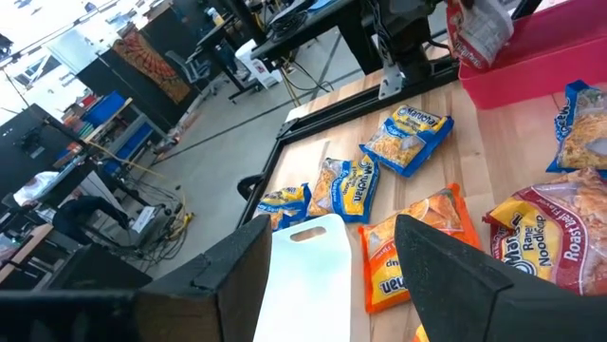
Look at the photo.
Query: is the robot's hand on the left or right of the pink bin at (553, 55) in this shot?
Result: Left
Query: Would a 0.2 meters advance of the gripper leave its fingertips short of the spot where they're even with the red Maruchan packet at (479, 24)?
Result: Yes
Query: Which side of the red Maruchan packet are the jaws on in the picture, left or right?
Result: Left
